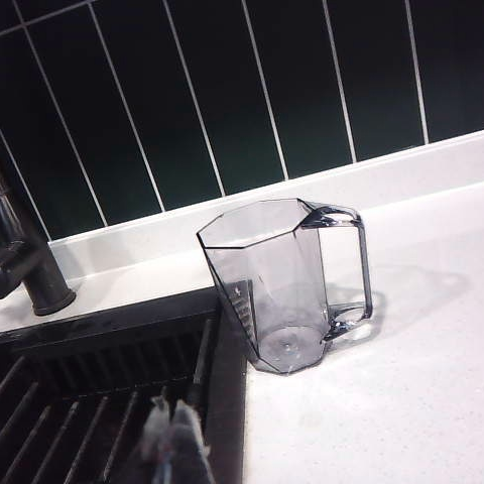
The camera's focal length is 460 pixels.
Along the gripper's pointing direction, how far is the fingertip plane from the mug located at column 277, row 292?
163 mm
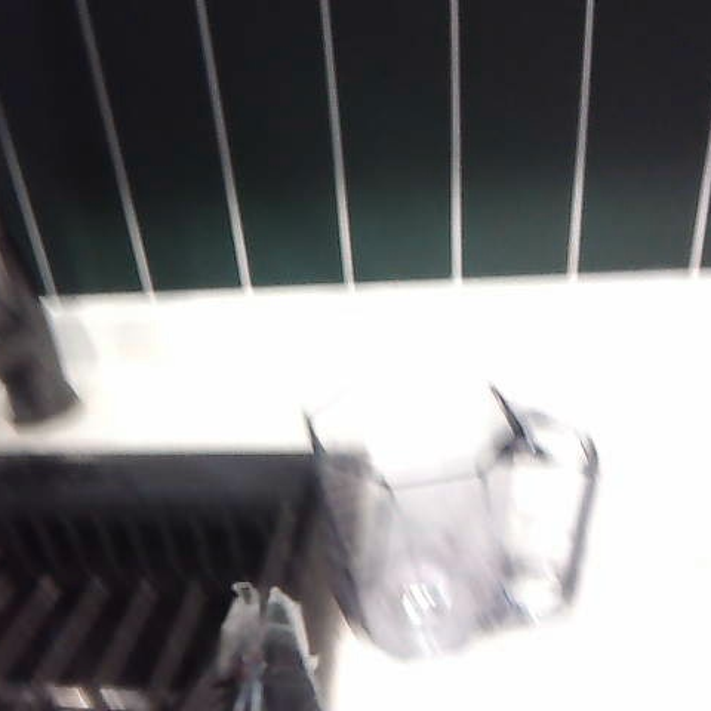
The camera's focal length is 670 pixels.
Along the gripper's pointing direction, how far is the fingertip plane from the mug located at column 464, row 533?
176 mm
